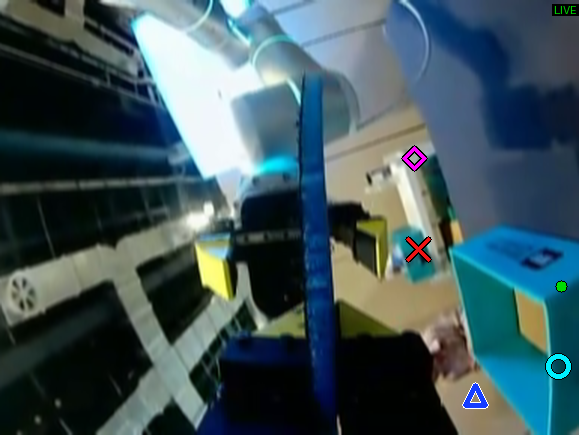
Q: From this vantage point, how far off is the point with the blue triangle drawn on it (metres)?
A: It's 1.7 m away.
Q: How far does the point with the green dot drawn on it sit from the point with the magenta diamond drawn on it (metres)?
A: Somewhere around 1.5 m.
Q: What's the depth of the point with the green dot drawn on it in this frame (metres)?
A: The depth is 0.3 m.
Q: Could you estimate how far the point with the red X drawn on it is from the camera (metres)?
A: It's about 1.7 m away.
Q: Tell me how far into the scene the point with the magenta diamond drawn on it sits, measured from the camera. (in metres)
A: I'd estimate 1.7 m.
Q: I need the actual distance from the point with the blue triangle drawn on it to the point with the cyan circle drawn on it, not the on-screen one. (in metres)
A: Around 2.0 m, point to point.
